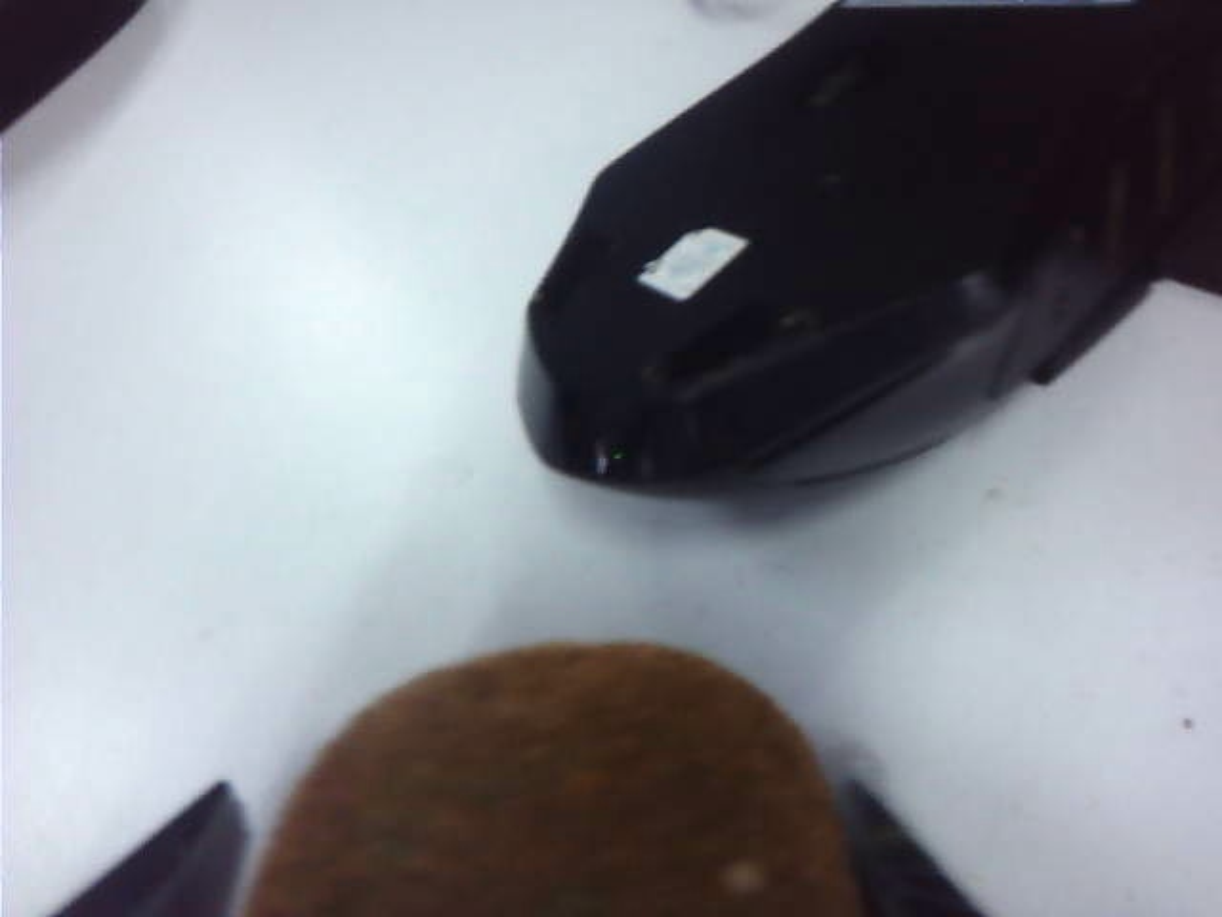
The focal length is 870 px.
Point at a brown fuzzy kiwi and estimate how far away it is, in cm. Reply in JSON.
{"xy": [621, 778], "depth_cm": 9.3}
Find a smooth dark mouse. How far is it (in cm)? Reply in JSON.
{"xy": [898, 224], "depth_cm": 8.9}
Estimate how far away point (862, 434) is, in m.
0.092
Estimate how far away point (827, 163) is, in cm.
10.1
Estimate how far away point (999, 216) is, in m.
0.086
